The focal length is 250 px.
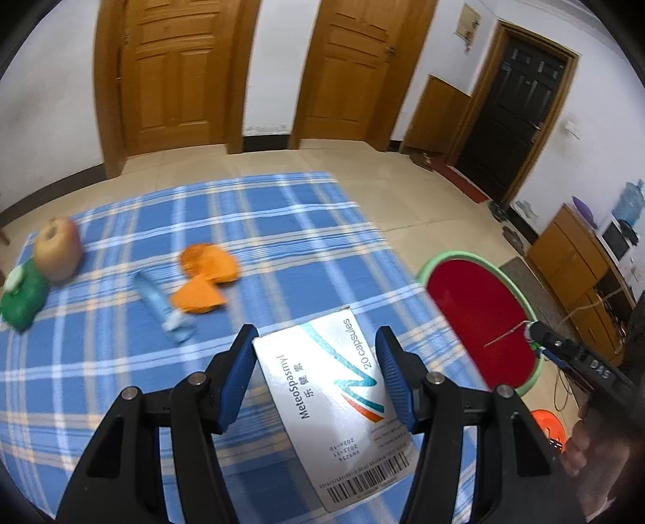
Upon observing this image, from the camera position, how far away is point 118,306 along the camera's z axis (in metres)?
0.173

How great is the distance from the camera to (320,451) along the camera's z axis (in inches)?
3.12

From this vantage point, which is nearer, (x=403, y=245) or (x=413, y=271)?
(x=413, y=271)

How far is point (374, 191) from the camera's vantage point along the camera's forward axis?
1.528 m

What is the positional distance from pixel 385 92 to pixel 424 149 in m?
0.798

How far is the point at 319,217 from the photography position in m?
0.312

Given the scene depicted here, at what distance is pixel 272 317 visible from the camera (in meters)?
0.207

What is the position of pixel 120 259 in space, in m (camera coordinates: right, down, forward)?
(-0.216, -0.007, 0.204)

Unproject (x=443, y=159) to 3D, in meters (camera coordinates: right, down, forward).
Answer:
(1.430, -1.238, 2.415)

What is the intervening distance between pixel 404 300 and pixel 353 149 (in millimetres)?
2029

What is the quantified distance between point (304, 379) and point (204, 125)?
188.9cm

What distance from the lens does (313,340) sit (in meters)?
0.104

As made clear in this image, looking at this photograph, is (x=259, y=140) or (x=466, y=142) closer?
(x=259, y=140)

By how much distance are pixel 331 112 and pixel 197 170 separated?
121.0 cm

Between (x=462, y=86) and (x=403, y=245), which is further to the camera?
(x=462, y=86)

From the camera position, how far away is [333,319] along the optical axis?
110mm

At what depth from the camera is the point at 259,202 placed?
30.9 centimetres

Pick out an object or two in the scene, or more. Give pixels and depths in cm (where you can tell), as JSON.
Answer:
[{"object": "plaid tablecloth", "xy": [281, 226], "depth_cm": 28.6}, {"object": "flat white cardboard capsule box", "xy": [334, 403], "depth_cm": 9.0}, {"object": "blue plaid-covered desk", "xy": [100, 383]}]
